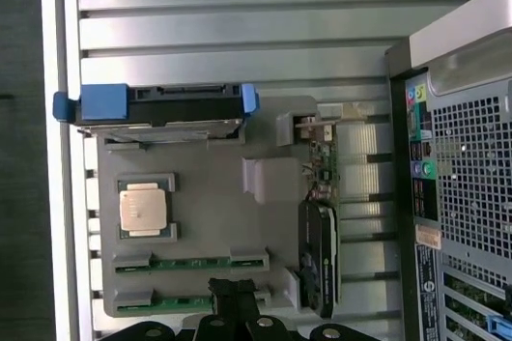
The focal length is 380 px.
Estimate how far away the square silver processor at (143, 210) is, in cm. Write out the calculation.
Actual size ≈ 4.9 cm
Opposite edges: (143, 184), (143, 236)
Size in pixels = 236 - 184 = 52 px
Depth = focal length × actual size / size in pixels = 380 × 4.9 / 52 = 35.8 cm
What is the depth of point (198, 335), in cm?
9.7
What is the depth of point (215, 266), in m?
0.355
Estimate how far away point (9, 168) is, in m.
1.202
